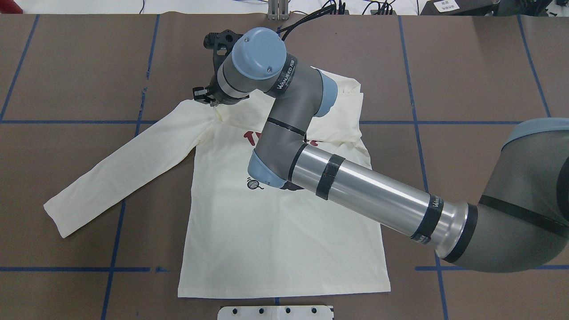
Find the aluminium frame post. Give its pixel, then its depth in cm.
(278, 10), 99.3 cm
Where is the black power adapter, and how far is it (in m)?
(433, 7), 1.125 m
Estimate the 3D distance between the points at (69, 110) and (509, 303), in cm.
126.7
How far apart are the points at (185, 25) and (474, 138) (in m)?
0.960
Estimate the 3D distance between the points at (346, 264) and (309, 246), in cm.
9.8
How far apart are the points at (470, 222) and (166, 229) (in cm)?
66.7
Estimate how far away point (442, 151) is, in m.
0.871
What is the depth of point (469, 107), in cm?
92.8
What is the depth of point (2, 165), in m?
0.840
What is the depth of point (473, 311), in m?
0.734
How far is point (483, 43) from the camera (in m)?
1.014
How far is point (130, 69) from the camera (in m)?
0.962
